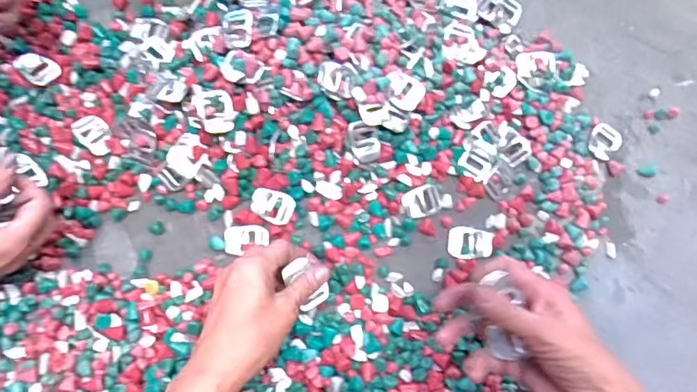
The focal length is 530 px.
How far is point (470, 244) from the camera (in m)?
0.509
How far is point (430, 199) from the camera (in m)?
0.510
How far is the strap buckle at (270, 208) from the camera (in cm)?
50.3
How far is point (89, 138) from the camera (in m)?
0.508
